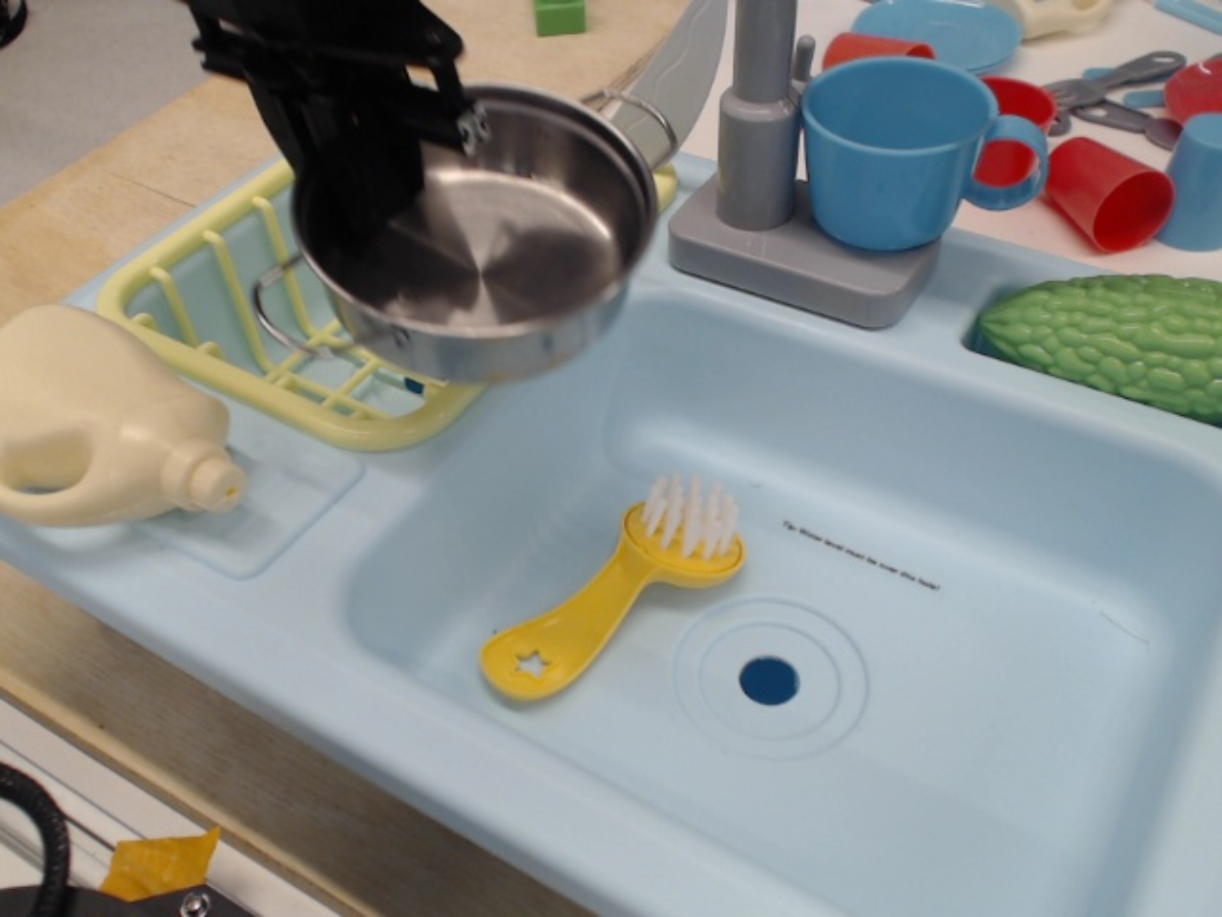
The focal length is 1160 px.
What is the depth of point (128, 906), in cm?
26.3
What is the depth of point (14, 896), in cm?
26.5
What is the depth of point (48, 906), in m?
0.263
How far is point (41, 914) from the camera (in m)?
0.262
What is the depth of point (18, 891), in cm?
26.6
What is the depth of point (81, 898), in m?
0.264
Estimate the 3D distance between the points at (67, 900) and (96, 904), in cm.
0.7
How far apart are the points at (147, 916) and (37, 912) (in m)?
0.026
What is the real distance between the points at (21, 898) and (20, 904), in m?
0.001
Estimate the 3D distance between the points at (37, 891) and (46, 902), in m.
0.004
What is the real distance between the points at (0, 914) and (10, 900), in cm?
0.3
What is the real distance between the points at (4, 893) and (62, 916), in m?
0.016
